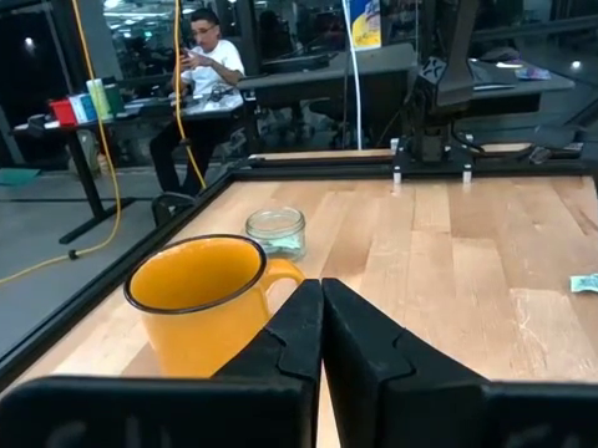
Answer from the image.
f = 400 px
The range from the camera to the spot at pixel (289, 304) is 9 cm.
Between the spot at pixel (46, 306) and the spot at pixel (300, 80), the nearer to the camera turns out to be the spot at pixel (300, 80).
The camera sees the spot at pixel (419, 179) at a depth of 70 cm.
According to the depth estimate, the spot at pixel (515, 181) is 65 cm from the camera.
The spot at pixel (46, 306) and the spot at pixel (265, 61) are 179 cm apart.
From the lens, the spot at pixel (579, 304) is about 38 cm away.
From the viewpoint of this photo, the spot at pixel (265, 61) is 115 cm away.
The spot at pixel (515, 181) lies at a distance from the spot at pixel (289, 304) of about 66 cm.
